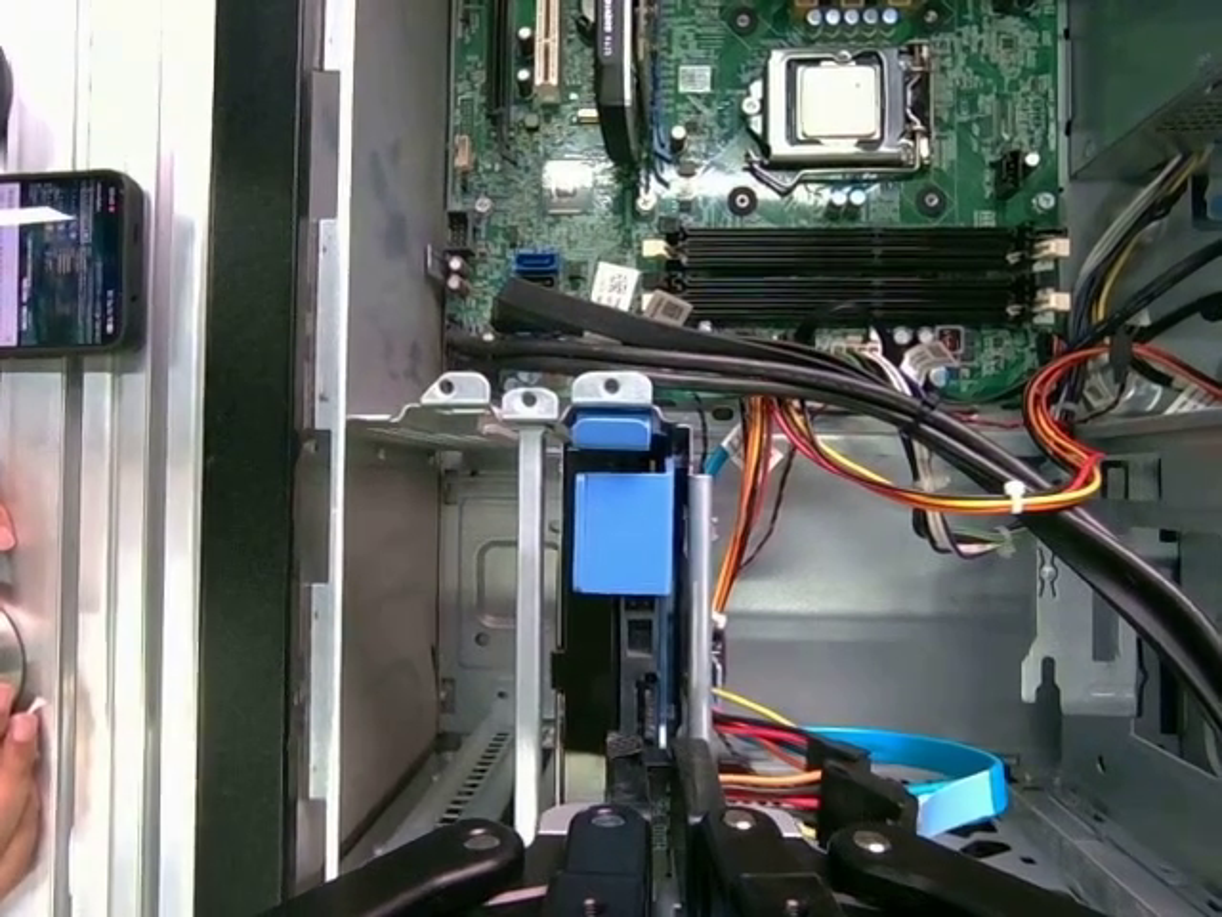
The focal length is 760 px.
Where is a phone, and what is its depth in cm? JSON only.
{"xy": [69, 224], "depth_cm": 32.7}
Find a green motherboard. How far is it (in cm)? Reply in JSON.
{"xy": [537, 182], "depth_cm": 31.0}
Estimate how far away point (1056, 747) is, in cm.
30.5
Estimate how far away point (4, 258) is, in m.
0.330
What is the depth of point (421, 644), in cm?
28.9
